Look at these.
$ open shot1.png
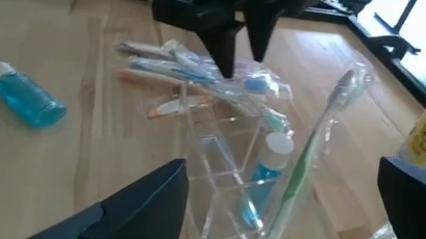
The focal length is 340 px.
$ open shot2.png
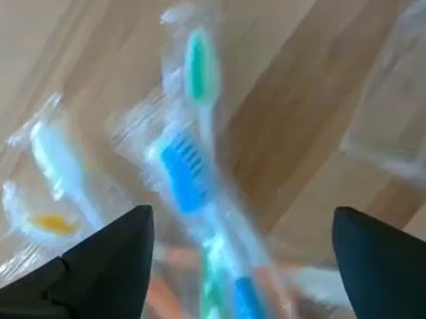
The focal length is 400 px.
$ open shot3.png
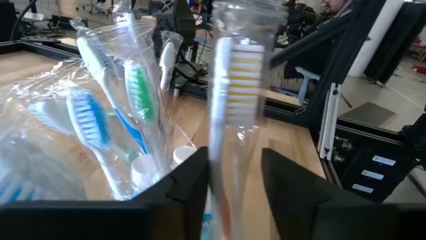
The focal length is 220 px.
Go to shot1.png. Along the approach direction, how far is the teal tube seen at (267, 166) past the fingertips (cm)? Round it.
13
